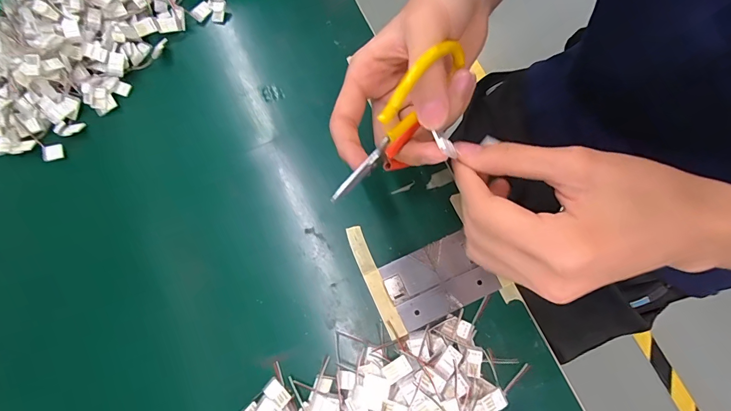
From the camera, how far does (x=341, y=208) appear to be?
0.976 ft

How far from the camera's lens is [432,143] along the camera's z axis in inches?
8.48

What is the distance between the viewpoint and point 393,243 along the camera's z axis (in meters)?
0.290

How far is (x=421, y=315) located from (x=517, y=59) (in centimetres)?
47.0

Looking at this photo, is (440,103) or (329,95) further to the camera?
(329,95)

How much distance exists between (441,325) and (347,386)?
0.253 feet

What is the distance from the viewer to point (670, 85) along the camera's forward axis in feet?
1.002

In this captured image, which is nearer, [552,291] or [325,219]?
[552,291]

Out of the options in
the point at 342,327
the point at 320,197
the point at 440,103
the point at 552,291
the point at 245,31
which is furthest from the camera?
the point at 245,31

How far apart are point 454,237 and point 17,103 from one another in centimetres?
38.4

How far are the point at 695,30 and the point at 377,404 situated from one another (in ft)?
1.110

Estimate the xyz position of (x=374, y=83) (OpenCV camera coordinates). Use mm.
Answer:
(6, -80, 246)

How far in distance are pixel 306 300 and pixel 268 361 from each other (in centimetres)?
5.0

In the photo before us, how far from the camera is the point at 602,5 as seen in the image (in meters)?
0.339

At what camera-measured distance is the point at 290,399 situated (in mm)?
257

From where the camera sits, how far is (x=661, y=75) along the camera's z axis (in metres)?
0.308

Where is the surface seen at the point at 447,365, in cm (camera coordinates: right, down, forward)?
(5.4, 10.5, 24.7)

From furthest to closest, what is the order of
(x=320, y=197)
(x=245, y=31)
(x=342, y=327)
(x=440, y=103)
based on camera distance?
(x=245, y=31)
(x=320, y=197)
(x=342, y=327)
(x=440, y=103)

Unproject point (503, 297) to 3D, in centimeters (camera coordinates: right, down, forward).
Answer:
(10.1, 6.7, 27.4)

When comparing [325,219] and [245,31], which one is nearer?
[325,219]

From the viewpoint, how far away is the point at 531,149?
20.1cm

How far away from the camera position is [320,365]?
265mm
